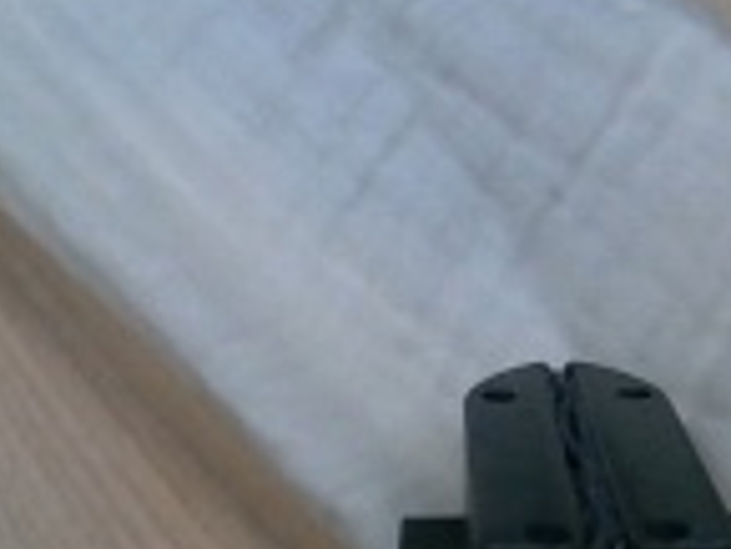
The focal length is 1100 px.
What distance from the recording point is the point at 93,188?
0.402 ft

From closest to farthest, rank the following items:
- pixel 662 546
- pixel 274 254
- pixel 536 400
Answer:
pixel 662 546 → pixel 536 400 → pixel 274 254

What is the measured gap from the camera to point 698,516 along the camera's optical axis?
72 mm

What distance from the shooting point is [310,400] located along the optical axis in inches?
3.97

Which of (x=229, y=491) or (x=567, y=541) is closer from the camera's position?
(x=567, y=541)

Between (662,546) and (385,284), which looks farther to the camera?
(385,284)

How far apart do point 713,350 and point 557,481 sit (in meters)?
0.026

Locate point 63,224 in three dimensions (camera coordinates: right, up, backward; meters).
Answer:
(-0.034, 0.006, -0.131)

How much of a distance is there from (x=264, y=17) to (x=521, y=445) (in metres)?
0.068

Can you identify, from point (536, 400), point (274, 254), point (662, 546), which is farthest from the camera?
point (274, 254)

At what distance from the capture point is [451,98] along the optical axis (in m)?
0.120

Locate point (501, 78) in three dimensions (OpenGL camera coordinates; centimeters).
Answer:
(1.5, 2.1, -11.9)

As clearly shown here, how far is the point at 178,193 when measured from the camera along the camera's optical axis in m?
0.118

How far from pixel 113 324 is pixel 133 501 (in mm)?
22

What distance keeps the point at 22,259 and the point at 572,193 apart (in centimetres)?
6.6

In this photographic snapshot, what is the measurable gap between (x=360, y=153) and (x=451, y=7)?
2.1 cm

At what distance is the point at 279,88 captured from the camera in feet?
0.414

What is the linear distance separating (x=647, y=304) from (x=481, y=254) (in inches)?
0.70

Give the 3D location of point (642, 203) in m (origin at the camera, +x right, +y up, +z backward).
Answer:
(0.027, 0.007, -0.106)

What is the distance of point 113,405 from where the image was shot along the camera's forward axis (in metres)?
0.125

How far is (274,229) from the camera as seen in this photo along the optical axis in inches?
4.52

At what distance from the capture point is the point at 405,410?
0.327 feet

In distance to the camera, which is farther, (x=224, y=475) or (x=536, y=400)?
(x=224, y=475)
